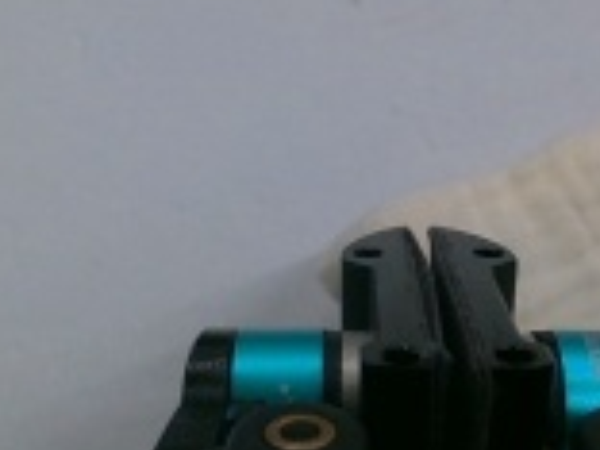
Need depth of point <528, 359> from the camera. Measure in inches. 3.1
Need depth of point <398, 286> from the camera. Measure in inches. 3.8
Need depth of point <363, 286> from the camera. Measure in inches. 4.0
Need depth of point <401, 136> from the camera. Measure in inches. 6.0
